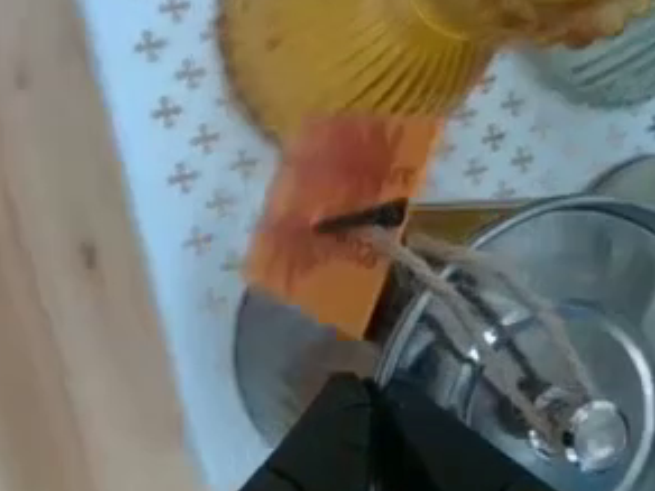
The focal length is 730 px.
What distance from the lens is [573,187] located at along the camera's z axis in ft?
0.699

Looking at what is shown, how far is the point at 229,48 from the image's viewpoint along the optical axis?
0.173 meters

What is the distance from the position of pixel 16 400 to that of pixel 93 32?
182 millimetres

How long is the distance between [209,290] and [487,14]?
0.094 metres

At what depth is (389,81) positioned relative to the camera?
0.146 m

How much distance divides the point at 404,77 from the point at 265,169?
0.050 meters

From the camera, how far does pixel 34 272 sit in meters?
0.291

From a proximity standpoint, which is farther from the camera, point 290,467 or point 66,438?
point 66,438

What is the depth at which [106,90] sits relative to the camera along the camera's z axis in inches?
6.67

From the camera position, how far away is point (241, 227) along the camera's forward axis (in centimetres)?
18.0

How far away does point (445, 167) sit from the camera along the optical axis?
0.663 feet

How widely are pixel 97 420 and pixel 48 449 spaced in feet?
0.075

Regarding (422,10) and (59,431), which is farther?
(59,431)

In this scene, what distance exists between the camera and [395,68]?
0.145 metres

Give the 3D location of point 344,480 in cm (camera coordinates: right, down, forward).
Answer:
(0.2, 2.3, 7.0)

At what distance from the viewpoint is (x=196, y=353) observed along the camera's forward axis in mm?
178

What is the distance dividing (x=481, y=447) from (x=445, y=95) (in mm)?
85

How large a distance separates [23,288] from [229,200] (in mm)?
151

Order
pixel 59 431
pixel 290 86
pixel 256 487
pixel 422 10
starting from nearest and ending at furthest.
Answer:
pixel 256 487 < pixel 422 10 < pixel 290 86 < pixel 59 431

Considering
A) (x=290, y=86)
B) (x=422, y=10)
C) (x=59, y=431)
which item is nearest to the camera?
(x=422, y=10)

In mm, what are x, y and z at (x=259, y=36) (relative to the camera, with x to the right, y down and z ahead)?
(-15, -46, 165)

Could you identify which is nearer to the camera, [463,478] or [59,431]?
[463,478]

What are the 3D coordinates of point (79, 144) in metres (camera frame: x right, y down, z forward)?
(-0.100, -0.041, 0.295)
